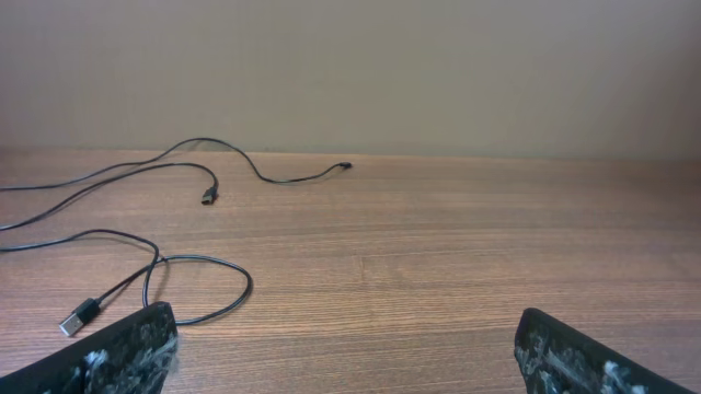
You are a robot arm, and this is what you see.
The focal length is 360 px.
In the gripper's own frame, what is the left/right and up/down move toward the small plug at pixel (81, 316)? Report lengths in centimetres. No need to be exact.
Left: 22 centimetres and down: 14 centimetres
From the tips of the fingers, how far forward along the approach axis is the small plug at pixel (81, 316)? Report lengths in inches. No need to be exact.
6 inches
